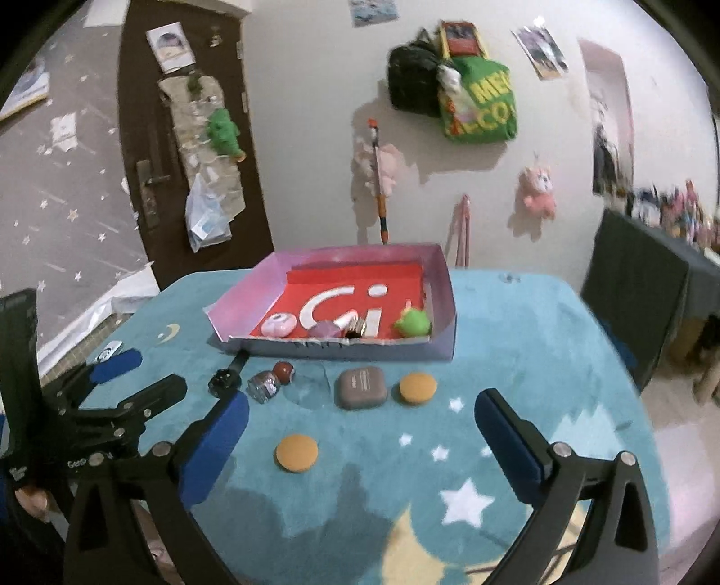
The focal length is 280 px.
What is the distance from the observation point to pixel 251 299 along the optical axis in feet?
1.42

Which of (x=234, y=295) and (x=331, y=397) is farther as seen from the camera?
(x=234, y=295)

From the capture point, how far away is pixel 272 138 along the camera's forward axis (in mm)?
1196

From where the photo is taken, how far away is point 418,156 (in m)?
1.10

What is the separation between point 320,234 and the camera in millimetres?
1454

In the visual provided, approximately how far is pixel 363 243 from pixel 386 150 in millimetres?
507

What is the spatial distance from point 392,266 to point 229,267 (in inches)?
39.95

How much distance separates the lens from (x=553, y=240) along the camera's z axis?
43.85 inches

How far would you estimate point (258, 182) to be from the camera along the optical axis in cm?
133.2

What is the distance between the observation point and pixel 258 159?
1.28 metres

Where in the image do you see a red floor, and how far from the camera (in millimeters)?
[405,289], 456 millimeters

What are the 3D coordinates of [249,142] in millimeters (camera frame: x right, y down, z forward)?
(-600, -910, 1195)

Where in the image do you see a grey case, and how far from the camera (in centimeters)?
[362, 387], 27.0 centimeters

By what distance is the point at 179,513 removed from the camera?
0.04m

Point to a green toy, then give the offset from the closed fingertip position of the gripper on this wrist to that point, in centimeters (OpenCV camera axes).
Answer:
(414, 322), offset (6.4, -2.4, 20.1)

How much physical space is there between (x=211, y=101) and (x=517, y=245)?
161.4cm

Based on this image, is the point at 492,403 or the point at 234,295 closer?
the point at 492,403

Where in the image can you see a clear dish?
[311,387]

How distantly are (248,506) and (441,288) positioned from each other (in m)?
0.38

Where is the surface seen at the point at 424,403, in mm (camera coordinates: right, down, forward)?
(63, 92, 261)

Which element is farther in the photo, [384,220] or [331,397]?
[384,220]
